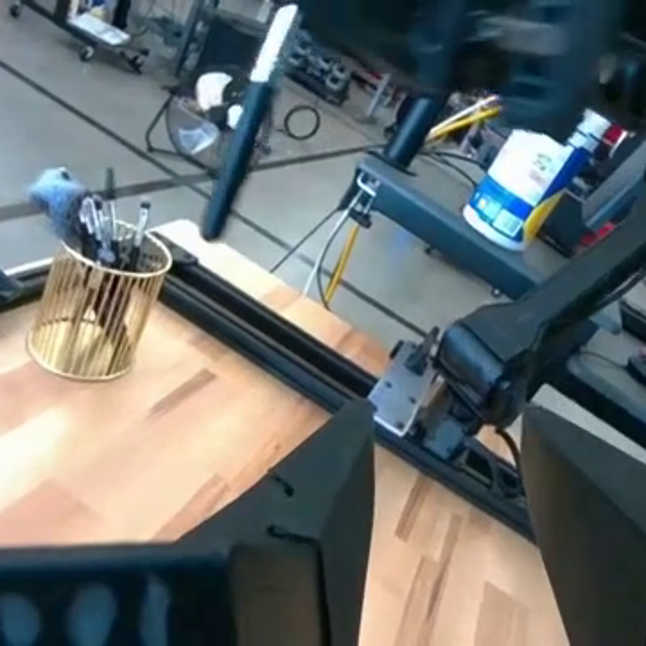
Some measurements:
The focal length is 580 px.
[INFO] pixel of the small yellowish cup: (x=96, y=309)
